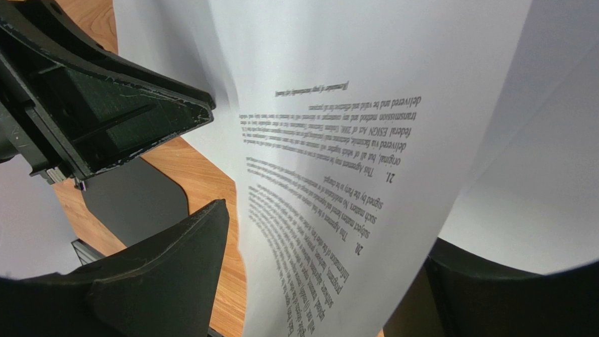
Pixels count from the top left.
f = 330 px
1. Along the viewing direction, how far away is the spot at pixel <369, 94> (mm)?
160mm
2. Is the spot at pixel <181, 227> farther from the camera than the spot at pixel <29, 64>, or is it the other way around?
The spot at pixel <29, 64>
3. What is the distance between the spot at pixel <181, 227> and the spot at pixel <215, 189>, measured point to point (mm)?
181mm
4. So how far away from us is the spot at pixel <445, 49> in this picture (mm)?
132mm
